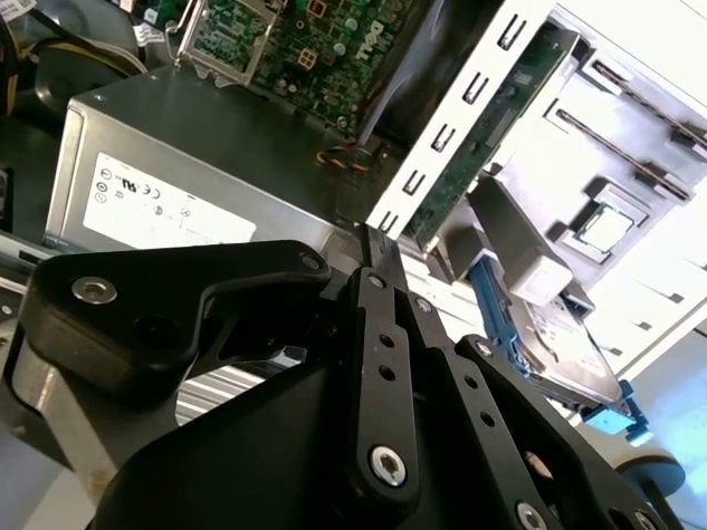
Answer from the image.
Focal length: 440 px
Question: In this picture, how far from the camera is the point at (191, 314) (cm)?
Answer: It's 7.7 cm away.

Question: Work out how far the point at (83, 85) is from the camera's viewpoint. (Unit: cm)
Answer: Maybe 32.8 cm.

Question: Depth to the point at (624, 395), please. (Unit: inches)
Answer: It's roughly 12.0 in from the lens.

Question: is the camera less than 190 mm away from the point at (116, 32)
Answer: No

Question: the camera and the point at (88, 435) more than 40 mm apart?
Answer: Yes

